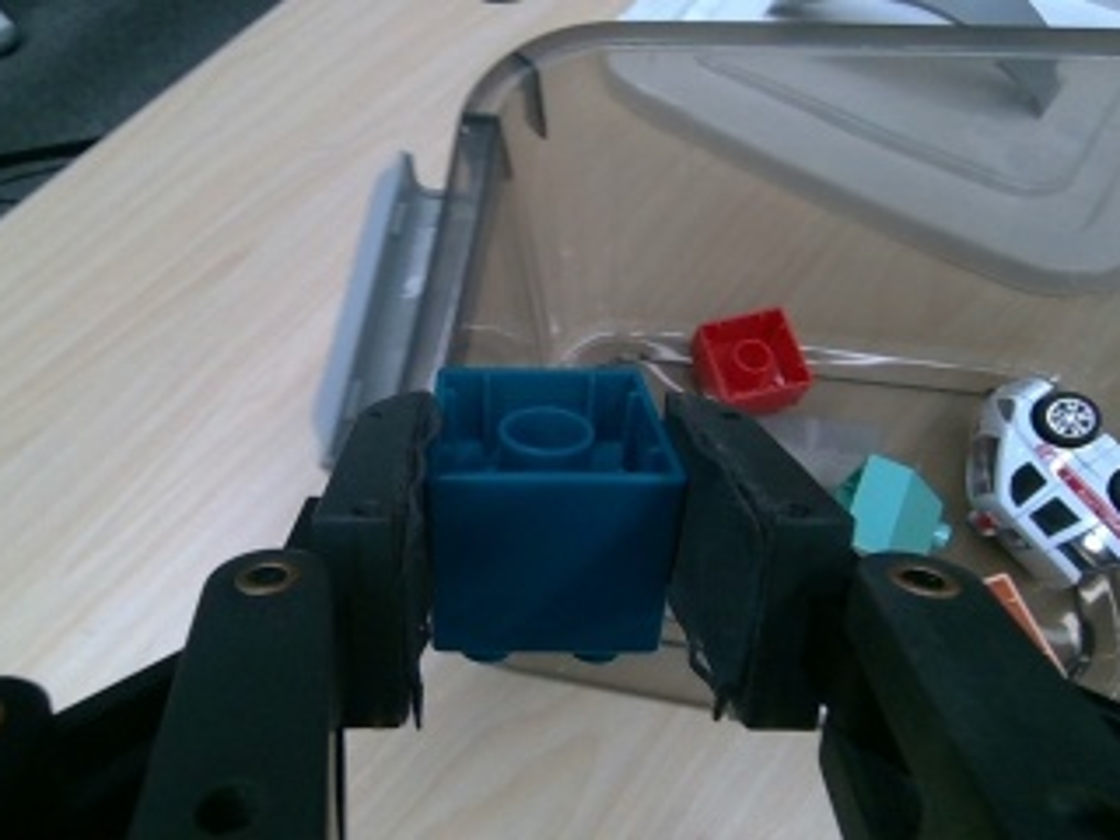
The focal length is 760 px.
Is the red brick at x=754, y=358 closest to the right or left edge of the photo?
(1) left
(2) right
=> (2) right
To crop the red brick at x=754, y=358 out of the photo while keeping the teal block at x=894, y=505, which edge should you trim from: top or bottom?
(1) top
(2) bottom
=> (1) top
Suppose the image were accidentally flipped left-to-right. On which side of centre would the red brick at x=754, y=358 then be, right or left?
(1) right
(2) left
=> (2) left
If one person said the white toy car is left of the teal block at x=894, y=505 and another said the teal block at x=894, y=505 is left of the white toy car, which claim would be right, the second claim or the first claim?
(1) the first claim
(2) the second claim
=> (2) the second claim
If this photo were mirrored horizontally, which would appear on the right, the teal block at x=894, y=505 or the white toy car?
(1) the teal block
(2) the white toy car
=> (1) the teal block
